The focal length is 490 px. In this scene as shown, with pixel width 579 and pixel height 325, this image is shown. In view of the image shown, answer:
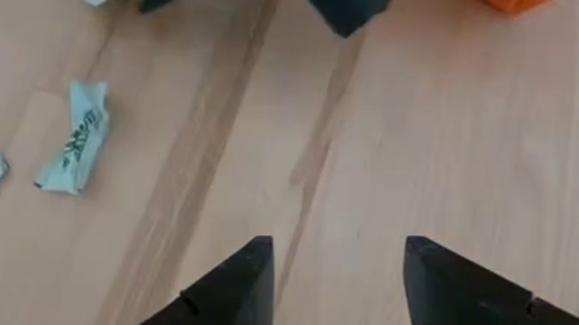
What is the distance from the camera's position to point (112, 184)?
22.2 cm

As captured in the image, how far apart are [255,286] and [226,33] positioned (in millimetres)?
187

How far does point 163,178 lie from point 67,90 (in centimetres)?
6.3

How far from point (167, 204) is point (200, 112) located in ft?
0.154

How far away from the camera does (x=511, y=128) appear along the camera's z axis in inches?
9.69

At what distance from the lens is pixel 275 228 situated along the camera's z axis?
0.224 meters

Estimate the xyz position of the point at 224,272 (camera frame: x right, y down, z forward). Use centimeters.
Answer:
(-1.1, 1.9, 8.3)

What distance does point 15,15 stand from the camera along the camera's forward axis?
235 millimetres

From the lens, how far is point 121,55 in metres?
0.236

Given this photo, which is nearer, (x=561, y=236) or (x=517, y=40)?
(x=561, y=236)

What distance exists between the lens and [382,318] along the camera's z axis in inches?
8.63

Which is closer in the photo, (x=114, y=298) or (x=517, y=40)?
(x=114, y=298)

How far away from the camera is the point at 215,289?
76mm

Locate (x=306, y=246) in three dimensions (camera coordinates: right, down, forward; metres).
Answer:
(0.008, 0.039, 0.223)

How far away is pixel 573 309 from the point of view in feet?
0.750

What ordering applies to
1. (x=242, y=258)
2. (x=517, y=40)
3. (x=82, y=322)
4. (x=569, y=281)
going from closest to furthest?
(x=242, y=258)
(x=82, y=322)
(x=569, y=281)
(x=517, y=40)

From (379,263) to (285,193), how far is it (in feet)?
0.180

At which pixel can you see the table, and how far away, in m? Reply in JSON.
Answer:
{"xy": [336, 267], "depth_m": 0.222}
